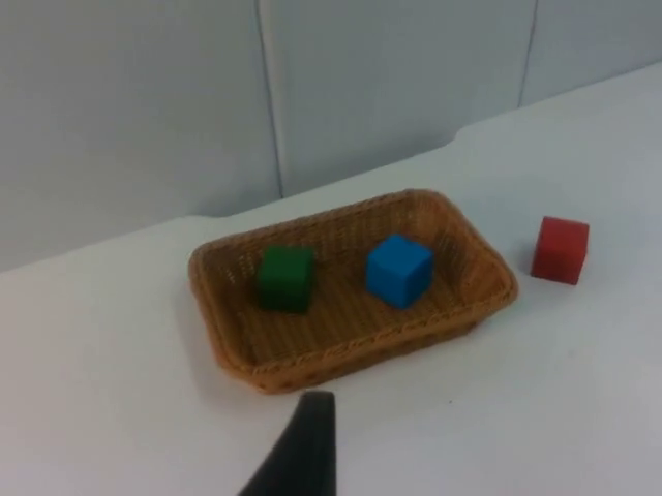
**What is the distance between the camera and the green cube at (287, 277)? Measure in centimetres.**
61.9 centimetres, roughly.

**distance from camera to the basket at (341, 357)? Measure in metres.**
Roughly 0.543 metres from the viewpoint.

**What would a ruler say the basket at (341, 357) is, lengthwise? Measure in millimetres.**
Roughly 292 millimetres.

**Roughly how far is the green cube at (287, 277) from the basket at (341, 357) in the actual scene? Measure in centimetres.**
Roughly 11.4 centimetres.

